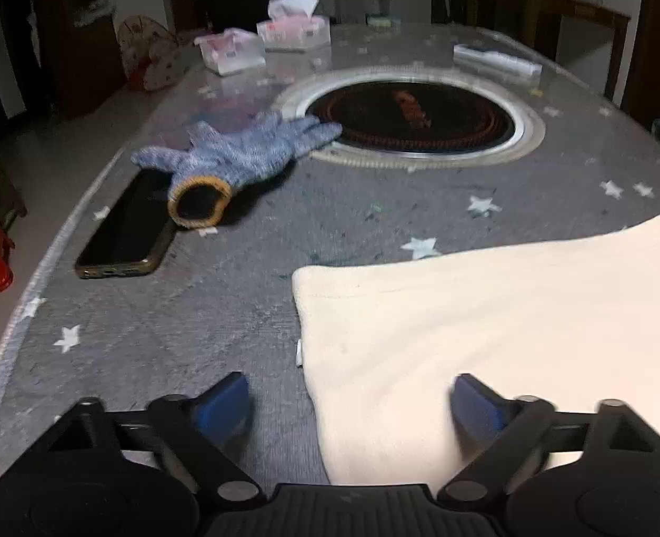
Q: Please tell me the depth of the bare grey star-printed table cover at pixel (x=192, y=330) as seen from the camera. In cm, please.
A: Roughly 20.7 cm from the viewpoint.
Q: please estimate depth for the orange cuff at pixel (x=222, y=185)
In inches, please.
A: That's 9.3 in.
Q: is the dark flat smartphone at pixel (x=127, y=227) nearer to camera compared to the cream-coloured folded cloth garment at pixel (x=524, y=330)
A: no
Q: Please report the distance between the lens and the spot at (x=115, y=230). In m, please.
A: Depth: 0.271 m.
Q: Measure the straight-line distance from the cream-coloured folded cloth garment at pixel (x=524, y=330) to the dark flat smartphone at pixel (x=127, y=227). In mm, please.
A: They're about 278 mm apart.
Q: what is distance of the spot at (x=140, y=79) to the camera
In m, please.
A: The depth is 2.892 m.
